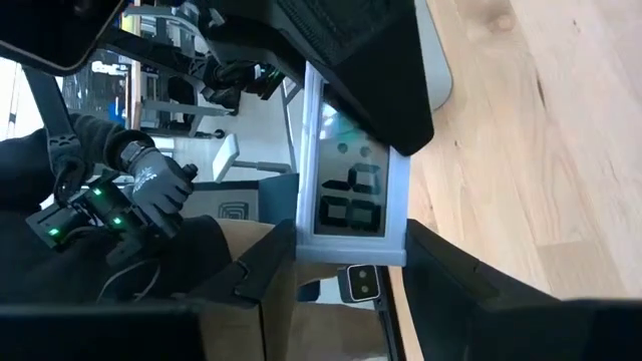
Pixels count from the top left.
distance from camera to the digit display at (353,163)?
10cm

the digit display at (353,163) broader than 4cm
No

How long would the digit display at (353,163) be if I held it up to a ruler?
3cm

